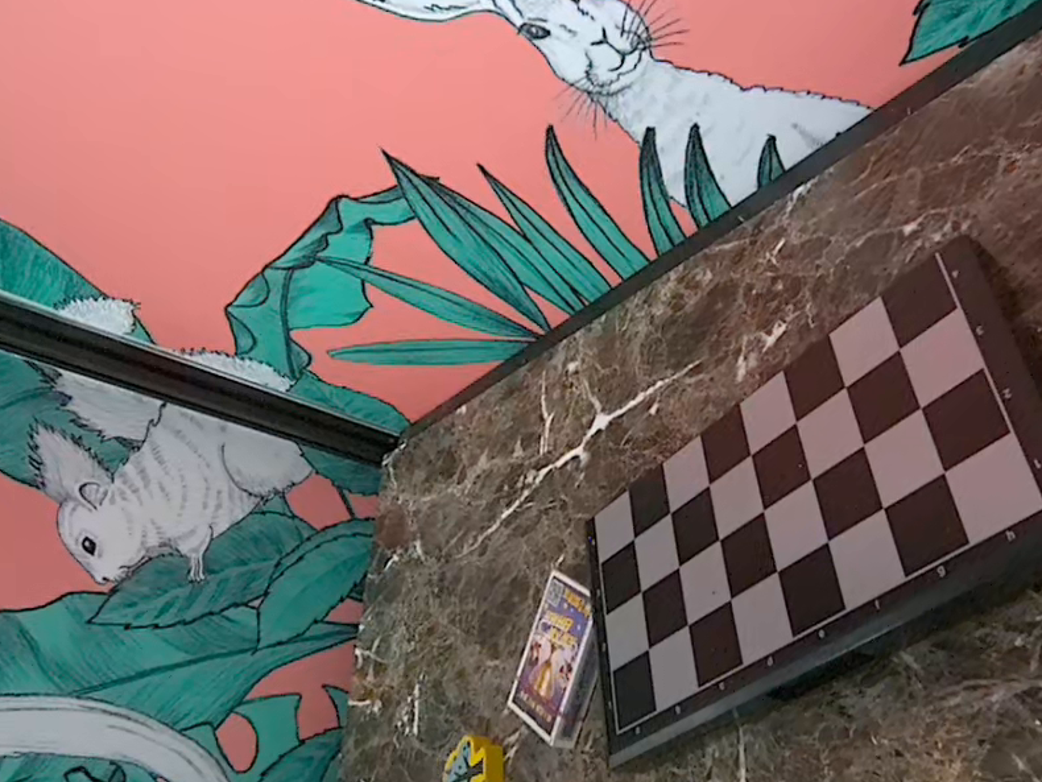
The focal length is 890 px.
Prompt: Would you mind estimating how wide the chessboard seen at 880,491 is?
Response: I'd estimate 14.1 centimetres.

